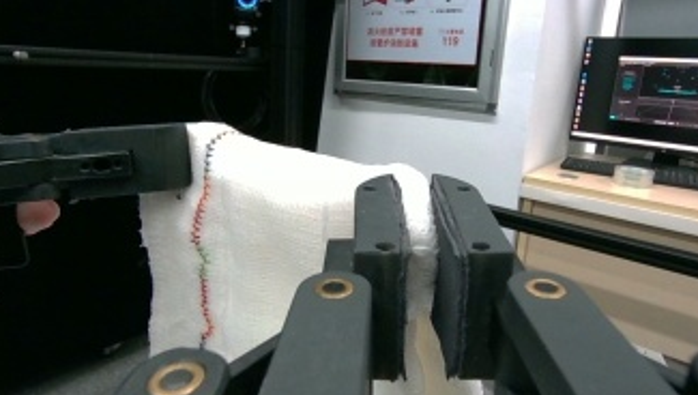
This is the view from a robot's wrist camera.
**Question:** Given the poster @ 417,1 and the towel @ 263,239, return the one closer to the camera.
**Answer:** The towel

**Question:** What depth would a depth sensor at the camera report for the spot at pixel 355,11?
**Answer:** 162 cm

**Question:** The spot at pixel 26,376 vs the spot at pixel 149,295: is the first one farther from the camera? Yes or no?
**Answer:** No

**Question:** Please tell me the depth of the spot at pixel 591,18 as seen from the camera.
**Answer:** 157 cm

**Question:** From the camera's point of view, is the spot at pixel 59,273 more than 60 cm away? Yes or no?
**Answer:** Yes

**Question:** What's the range from the camera to the spot at pixel 153,24?
**Answer:** 130 cm

